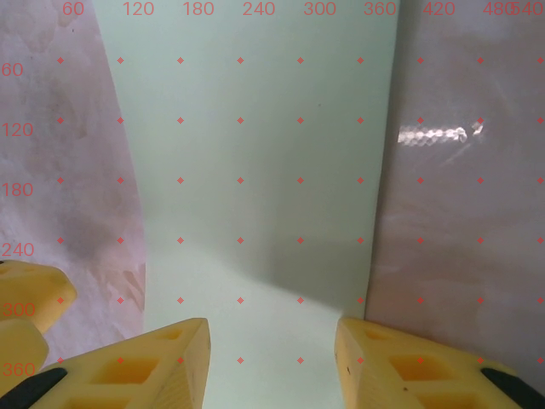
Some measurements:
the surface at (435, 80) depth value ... 6.4 centimetres
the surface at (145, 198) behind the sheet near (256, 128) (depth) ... 4.0 centimetres
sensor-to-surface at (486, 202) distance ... 6.5 centimetres
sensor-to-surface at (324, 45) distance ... 7.5 centimetres
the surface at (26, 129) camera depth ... 18.1 centimetres
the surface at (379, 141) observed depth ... 7.4 centimetres
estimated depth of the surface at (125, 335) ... 17.5 centimetres
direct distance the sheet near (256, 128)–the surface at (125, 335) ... 14.1 centimetres
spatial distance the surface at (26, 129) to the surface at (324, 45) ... 18.0 centimetres
